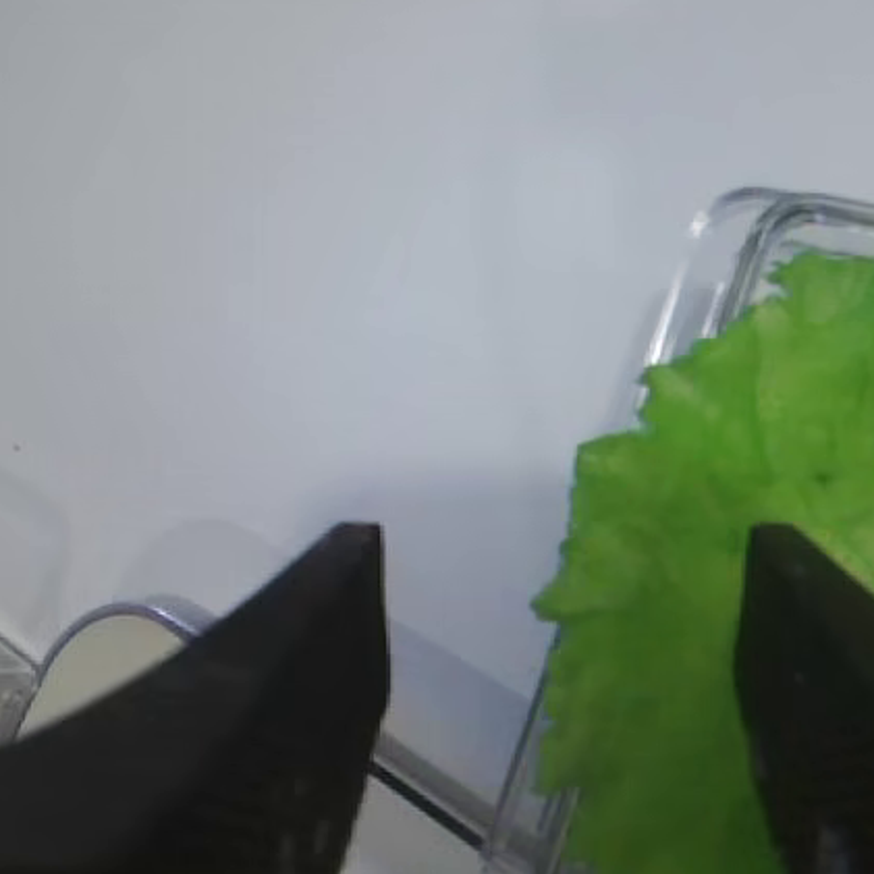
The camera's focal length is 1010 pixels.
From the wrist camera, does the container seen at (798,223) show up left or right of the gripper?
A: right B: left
A
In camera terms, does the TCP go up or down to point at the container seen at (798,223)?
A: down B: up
B
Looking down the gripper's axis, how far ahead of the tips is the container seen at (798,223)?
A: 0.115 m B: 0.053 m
B
